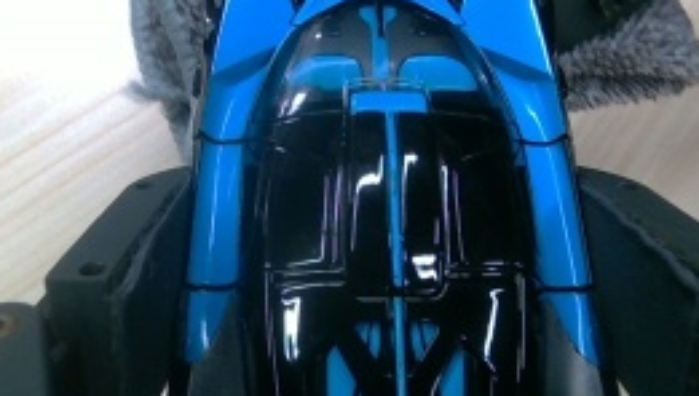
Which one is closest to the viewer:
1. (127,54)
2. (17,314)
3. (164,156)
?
(17,314)

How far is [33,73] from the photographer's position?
0.240 m

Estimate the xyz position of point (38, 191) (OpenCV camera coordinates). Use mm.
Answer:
(-116, -2, 211)

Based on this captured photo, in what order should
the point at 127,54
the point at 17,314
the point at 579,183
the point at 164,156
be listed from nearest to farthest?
the point at 17,314, the point at 579,183, the point at 164,156, the point at 127,54

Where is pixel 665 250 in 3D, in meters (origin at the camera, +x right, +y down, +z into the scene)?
(0.037, 0.006, 0.070)

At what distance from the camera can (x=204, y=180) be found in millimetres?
86

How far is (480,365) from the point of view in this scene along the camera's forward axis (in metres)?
0.071

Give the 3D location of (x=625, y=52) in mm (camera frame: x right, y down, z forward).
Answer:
(74, -39, 157)

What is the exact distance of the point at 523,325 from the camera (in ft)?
0.247

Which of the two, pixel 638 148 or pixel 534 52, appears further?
pixel 638 148

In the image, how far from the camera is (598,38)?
15.7cm

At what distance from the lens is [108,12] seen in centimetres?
26.3

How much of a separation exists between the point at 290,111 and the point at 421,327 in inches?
1.40

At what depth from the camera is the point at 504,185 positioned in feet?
0.268

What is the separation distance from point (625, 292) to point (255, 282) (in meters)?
0.049

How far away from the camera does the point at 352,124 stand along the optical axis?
0.268 ft

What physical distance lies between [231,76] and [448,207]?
0.039m

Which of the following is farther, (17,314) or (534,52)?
(534,52)

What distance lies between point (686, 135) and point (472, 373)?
0.722ft

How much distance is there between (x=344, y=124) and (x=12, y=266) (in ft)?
0.542

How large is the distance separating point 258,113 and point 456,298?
3.9cm

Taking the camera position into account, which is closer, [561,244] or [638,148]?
[561,244]

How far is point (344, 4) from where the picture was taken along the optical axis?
0.097 m
